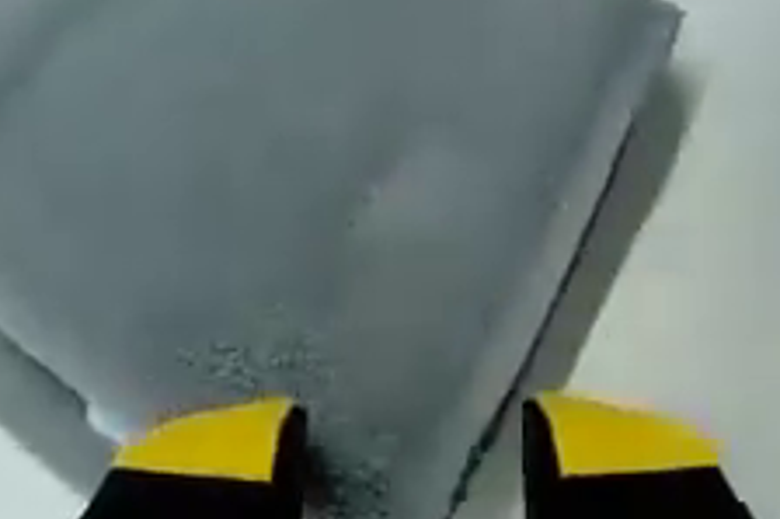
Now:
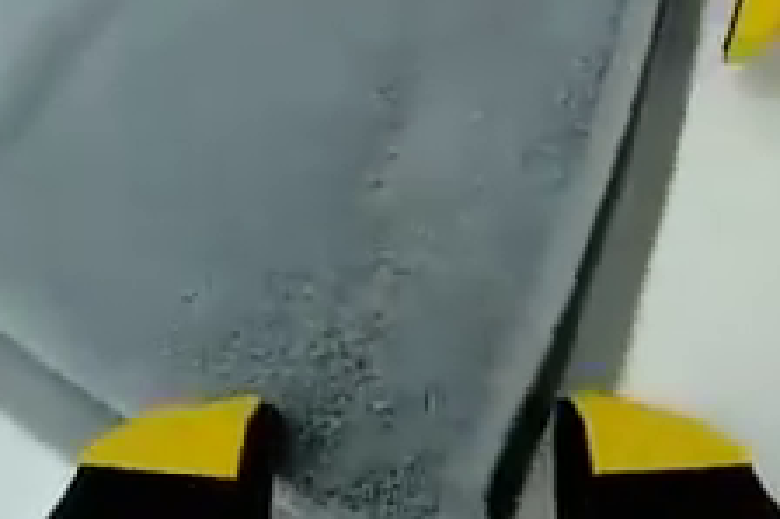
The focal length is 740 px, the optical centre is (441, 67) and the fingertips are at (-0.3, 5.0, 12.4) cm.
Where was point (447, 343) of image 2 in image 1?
[409, 376]
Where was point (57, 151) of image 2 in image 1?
[39, 125]
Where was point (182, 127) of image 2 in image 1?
[172, 124]
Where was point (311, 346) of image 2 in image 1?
[278, 360]
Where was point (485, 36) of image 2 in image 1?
[477, 97]
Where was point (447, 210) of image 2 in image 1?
[420, 257]
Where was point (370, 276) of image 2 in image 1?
[341, 307]
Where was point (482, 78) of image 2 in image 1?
[469, 137]
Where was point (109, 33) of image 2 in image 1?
[105, 10]
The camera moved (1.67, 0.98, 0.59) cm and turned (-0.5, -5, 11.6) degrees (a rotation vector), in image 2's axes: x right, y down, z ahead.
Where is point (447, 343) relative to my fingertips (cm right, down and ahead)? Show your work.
In image 1: (409, 376)
Lens distortion: large, but it mostly cancels out here
With the camera's turn undone = (409, 376) rotated by (0.5, 5, -11.6) degrees = (535, 363)
Shift in x = 535 − 447 = 88 px
Pixels from centre = 535 − 441 = 94 px
Depth = (focal length × move right − pixels from centre × move ahead) / shift = (740 × 1.67 − 94 × 0.59) / 88 = (1235.8 − 55.46) / 88 = 1180.34 / 88 = 13.4 cm
Right of the camera ≈ 0.1 cm
Down from the camera ≈ 5.2 cm
From the fingertips = (right, down, depth) − fingertips = (0.1, 5.2, 13.4) − (-0.3, 5.0, 12.4) = (0.4, 0.2, 1.0) cm
Between the fingers? maybe
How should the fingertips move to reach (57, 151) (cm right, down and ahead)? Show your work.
In image 1: (39, 125)
Lens distortion: large, but it mostly cancels out here
With the camera's turn undone = (39, 125) rotated by (0.5, 5, -11.6) degrees = (137, 186)
Shift in x = 137 − 57 = 80 px
Pixels from centre = 137 − 441 = -304 px
Depth = (focal length × move right − pixels from centre × move ahead) / shift = (740 × 1.67 − (-304) × 0.59) / 80 = (1235.8 − (-179.36)) / 80 = 1415.16 / 80 = 17.7 cm
Right of the camera ≈ -10.2 cm
Down from the camera ≈ 2.2 cm
From the fingertips = (right, down, depth) − fingertips = (-10.2, 2.2, 17.7) − (-0.3, 5.0, 12.4) = (-9.9, -2.8, 5.3) cm
Between the fingers? no
